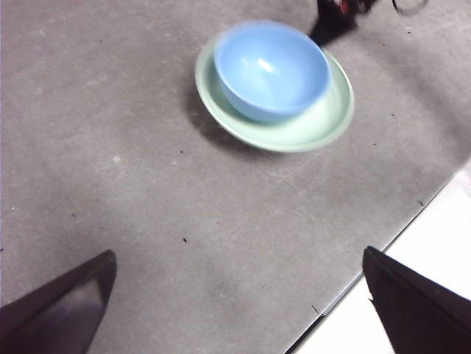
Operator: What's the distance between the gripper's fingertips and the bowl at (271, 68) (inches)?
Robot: 15.6 in
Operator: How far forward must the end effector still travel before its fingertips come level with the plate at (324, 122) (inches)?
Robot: 13.6 in
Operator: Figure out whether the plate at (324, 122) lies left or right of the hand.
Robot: right
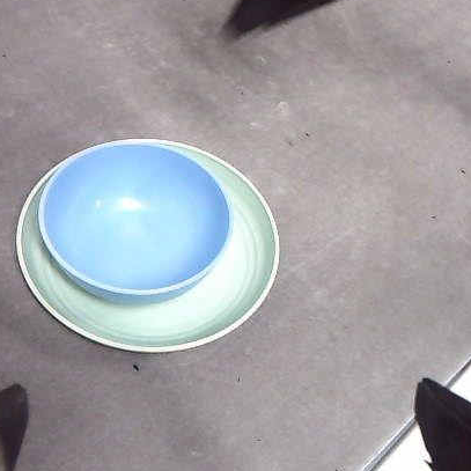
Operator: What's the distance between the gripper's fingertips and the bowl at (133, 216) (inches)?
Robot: 13.0 in
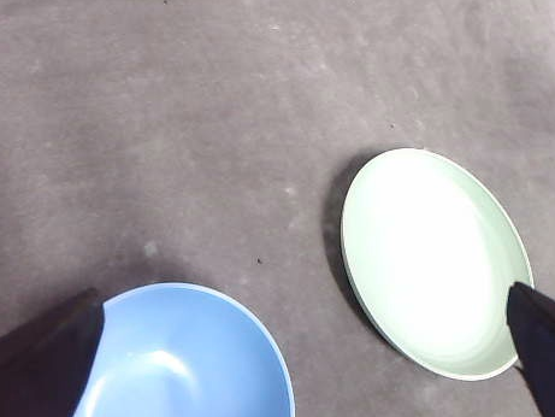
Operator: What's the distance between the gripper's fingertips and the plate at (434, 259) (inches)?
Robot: 15.0 in
